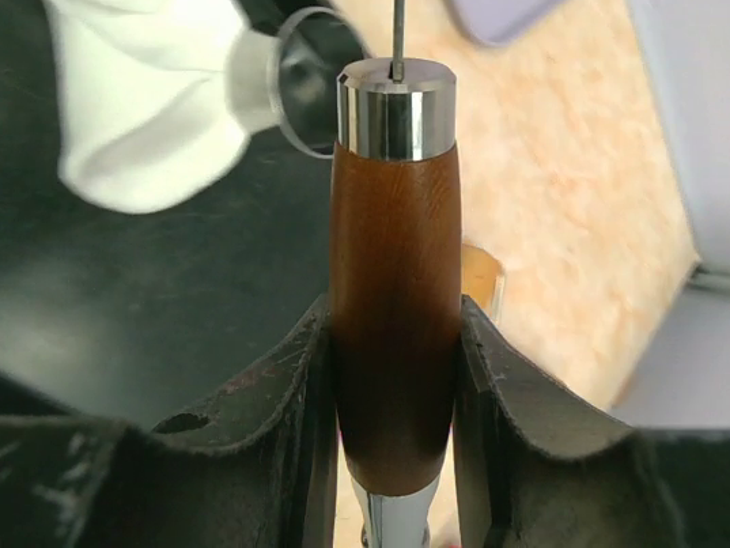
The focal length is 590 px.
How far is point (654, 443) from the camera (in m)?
0.034
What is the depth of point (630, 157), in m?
0.552
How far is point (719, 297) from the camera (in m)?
0.683
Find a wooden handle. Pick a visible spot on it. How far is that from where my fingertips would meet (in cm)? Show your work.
Where the fingertips would meet: pixel (400, 307), depth ≈ 14.9 cm
Wooden handle: pixel (393, 256), depth ≈ 10.7 cm
Forward = object depth - fingertip depth = 10.7 - 14.9 = -4.2 cm
Right of the fingertips ≈ 0.0 cm
Down from the fingertips ≈ -1.5 cm
Total distance = √(forward² + right² + down²) = √((-4.2)² + 0.0² + (-1.5)²) = 4.5 cm
